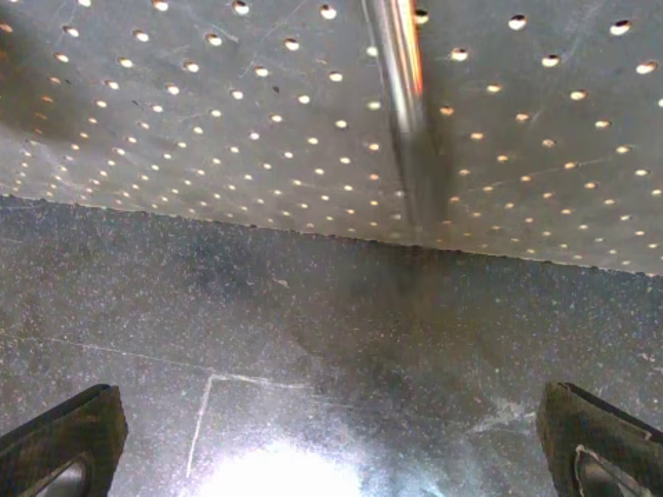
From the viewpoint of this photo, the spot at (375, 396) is 10.3 inches away.
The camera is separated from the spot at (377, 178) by 8.5 inches.
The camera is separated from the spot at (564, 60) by 5.2 inches.
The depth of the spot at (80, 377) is 11.2 inches.
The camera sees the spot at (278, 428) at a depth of 10.3 inches.
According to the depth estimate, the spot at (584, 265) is 10.5 inches from the camera.
